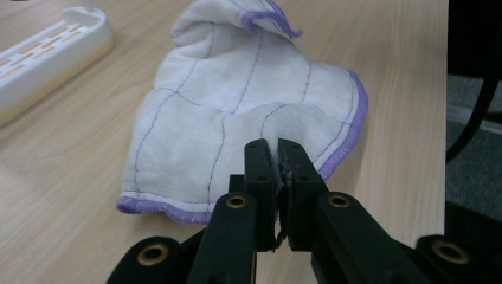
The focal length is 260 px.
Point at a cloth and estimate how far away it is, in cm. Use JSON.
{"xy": [240, 91], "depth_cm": 19.2}
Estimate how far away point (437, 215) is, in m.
0.16
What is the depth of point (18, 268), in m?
0.14
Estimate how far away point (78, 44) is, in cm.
23.0
